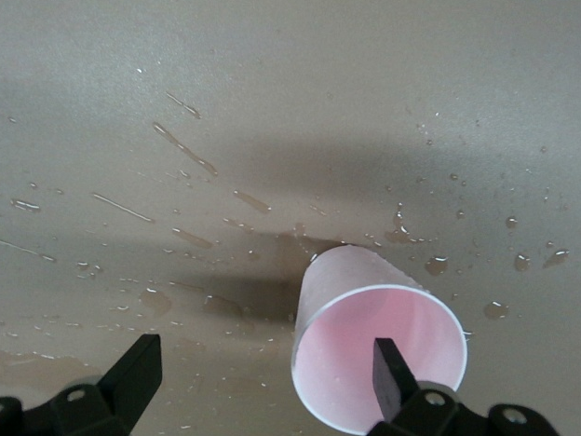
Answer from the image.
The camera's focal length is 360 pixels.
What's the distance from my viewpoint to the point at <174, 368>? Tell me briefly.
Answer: Depth: 247 mm.
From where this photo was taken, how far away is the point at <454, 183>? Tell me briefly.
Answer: I'd estimate 226 mm.
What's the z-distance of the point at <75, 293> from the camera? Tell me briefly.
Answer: 229 mm, roughly.
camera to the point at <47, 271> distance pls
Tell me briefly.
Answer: Maybe 224 mm.
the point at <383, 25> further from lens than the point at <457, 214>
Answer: no
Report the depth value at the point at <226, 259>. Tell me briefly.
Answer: That's 229 mm.
